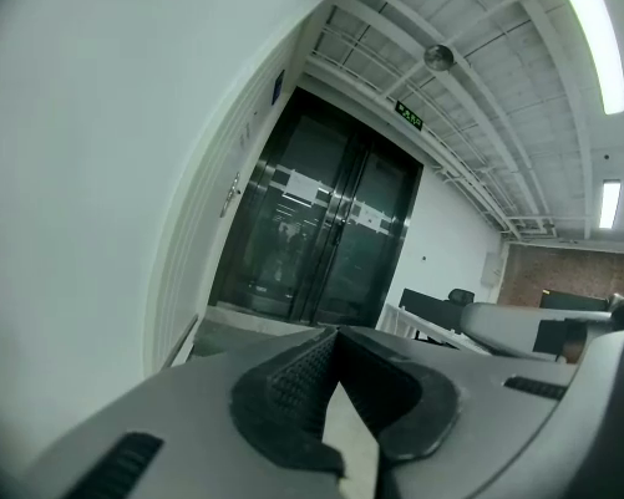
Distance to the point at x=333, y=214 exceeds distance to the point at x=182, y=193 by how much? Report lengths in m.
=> about 1.52 m
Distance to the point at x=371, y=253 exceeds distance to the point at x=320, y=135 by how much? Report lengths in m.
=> about 0.32 m
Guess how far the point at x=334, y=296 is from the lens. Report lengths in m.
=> about 2.11 m
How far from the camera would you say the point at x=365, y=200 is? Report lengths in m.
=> about 2.08 m
